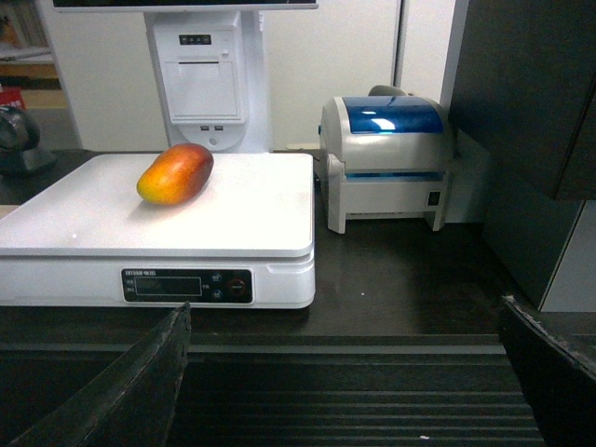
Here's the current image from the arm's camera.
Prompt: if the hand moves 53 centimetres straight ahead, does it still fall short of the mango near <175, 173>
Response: no

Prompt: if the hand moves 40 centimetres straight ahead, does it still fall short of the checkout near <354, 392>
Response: no

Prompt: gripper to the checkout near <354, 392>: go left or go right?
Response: right

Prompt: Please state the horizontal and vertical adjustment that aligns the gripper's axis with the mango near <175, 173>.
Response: left: 16.1 centimetres / down: 8.5 centimetres

